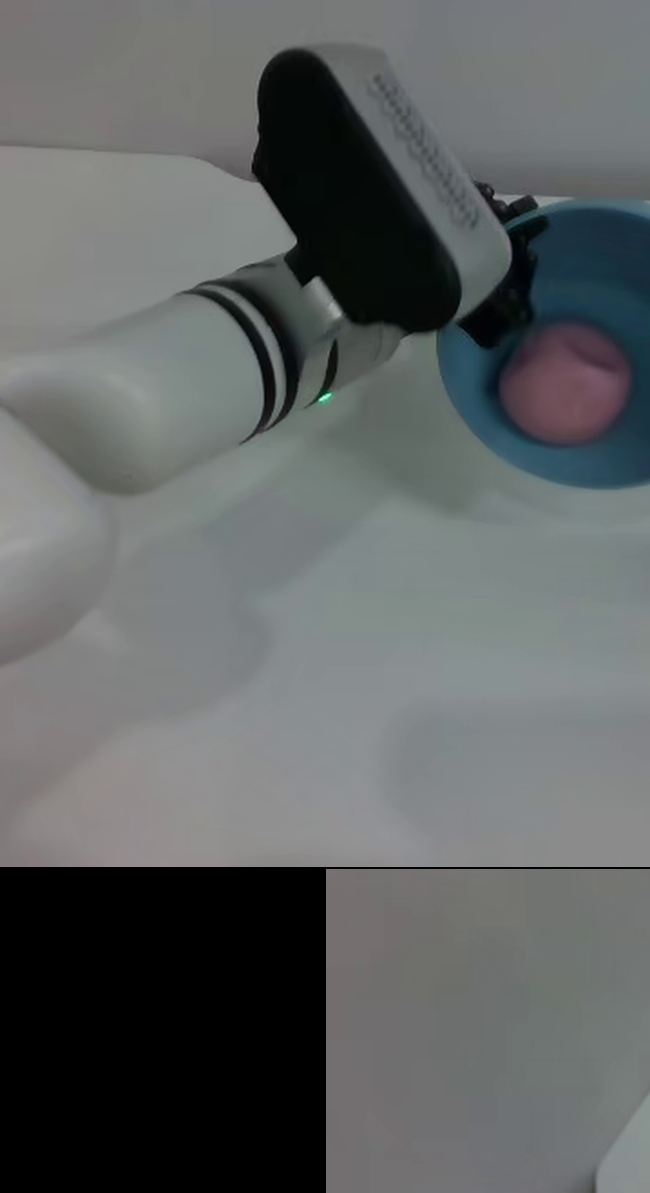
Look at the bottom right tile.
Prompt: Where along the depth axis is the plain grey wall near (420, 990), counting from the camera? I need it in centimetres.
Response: 37.5

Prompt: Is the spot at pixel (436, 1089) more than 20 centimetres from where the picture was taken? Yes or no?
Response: yes

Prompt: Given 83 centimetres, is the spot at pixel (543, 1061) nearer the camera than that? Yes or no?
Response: yes

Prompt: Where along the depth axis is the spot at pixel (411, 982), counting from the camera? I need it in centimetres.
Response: 37.0

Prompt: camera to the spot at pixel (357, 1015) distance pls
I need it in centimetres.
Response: 34.9

